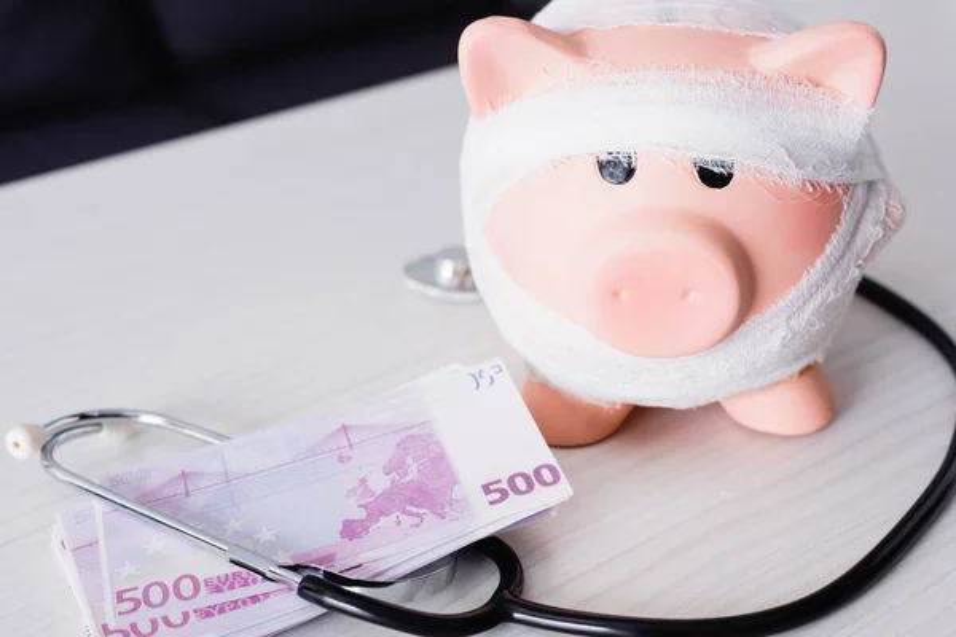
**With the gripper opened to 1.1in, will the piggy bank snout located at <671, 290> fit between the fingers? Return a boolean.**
false

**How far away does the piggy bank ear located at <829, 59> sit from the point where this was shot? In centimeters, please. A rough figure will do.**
51

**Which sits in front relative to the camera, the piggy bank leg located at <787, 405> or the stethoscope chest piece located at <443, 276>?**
piggy bank leg

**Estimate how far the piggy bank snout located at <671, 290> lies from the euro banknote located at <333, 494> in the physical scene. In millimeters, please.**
137

